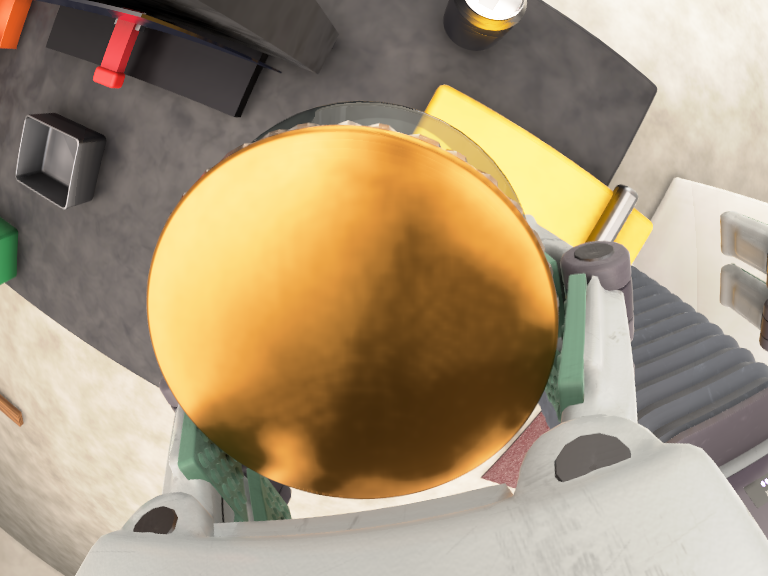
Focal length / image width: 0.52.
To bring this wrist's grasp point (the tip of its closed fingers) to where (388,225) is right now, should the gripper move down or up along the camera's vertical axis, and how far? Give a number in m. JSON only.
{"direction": "up", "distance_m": 0.024}

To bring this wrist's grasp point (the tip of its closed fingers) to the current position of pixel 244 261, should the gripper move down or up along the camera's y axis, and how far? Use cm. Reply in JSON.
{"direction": "up", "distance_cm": 2.0}

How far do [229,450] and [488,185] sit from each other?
0.212 feet

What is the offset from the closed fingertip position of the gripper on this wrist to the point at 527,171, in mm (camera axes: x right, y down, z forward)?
(142, -137, 255)

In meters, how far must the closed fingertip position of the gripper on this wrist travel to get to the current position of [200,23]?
0.31

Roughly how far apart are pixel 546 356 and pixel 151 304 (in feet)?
0.21

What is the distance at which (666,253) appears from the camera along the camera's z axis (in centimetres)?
115.3

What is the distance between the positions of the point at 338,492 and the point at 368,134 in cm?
6.4

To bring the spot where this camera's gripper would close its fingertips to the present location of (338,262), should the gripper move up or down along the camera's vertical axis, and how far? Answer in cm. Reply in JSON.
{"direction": "up", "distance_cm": 2.0}

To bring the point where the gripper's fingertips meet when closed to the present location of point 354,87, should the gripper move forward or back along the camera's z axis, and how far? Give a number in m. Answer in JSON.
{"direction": "forward", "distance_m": 0.273}

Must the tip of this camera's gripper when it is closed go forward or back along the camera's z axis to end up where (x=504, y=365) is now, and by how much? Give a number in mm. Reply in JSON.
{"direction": "back", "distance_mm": 69}

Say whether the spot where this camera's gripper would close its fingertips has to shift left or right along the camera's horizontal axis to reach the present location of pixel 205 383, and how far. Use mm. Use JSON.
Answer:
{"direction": "left", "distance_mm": 37}

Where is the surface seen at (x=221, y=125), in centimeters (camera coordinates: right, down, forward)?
(-19.3, -19.3, 42.0)

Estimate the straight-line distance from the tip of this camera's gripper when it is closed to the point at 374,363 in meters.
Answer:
0.07

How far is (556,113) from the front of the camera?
1.304 ft

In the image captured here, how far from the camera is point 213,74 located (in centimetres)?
37.9

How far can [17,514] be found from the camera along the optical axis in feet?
9.21

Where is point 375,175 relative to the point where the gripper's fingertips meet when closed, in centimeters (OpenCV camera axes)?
(-0.7, -3.1, -7.9)

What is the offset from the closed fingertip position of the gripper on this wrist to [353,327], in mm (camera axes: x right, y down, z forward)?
(-10, -11, -71)

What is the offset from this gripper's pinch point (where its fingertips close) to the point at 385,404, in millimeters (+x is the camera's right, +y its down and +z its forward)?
(-6, 2, -66)
